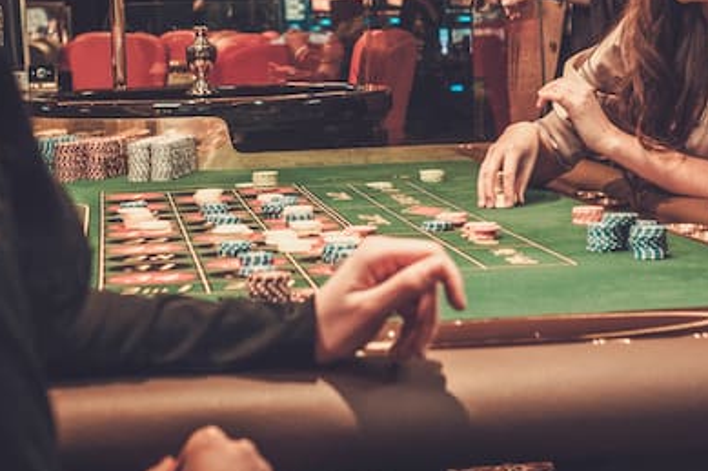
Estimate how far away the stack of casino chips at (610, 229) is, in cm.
208.6
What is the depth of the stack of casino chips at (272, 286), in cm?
169.9
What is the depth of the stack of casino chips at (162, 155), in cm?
309.2
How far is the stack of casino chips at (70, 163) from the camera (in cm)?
310.7
